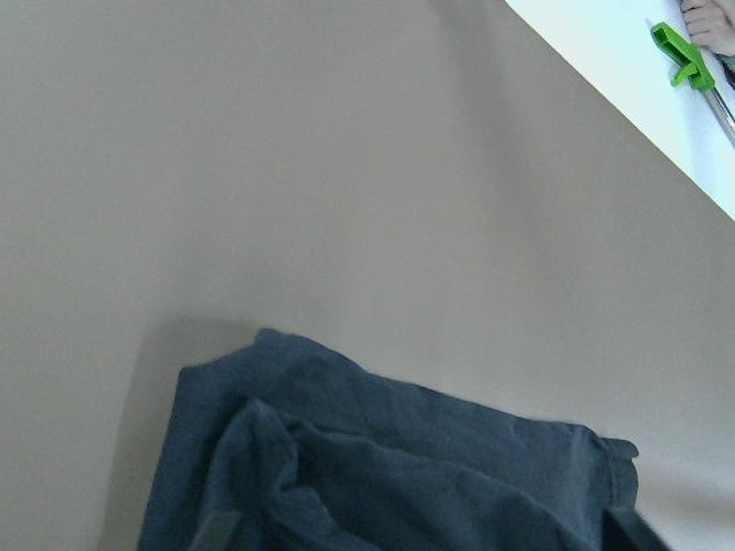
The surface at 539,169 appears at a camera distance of 20 inches.
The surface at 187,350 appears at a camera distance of 11 inches.
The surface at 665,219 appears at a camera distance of 25 inches.
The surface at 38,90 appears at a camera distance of 10 inches.
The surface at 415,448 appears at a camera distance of 13 inches.
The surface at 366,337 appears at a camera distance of 14 inches.
